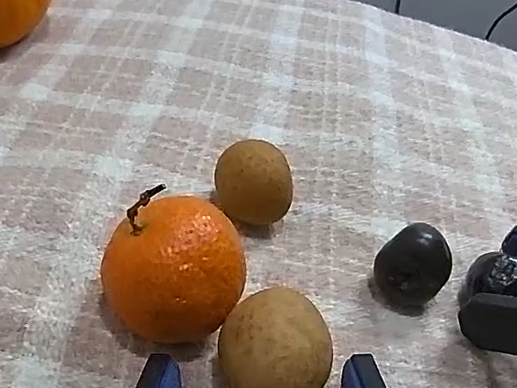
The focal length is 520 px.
If a spotlight sweeping sideways lit the dark fruit near <414, 262> first and then the brown fruit near <255, 190>, which way was it moving, right or left?
left
Leave the leftmost of the two items and take the other. Which one gets taken, the dark fruit near <414, 262> or the brown fruit near <255, 190>?
the dark fruit
